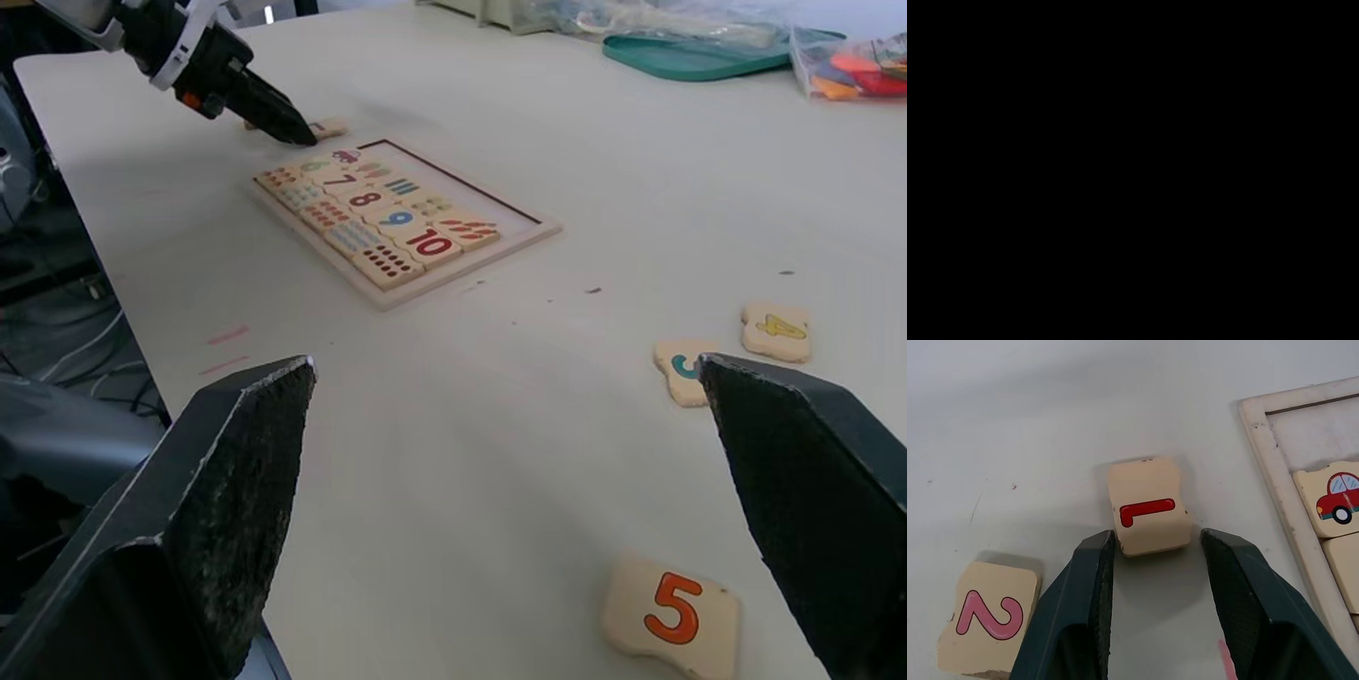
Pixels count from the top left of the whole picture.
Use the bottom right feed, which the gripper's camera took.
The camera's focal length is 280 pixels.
Compute the depth of the loose number tiles near <1149, 506> in camera coordinates. [centimetres] Number only. 10.3
How far back from the lens is pixel <928, 483> (centimetres)? Number only. 11.2
distance from camera to pixel <1335, 572> (centimetres)? Number only. 9.8
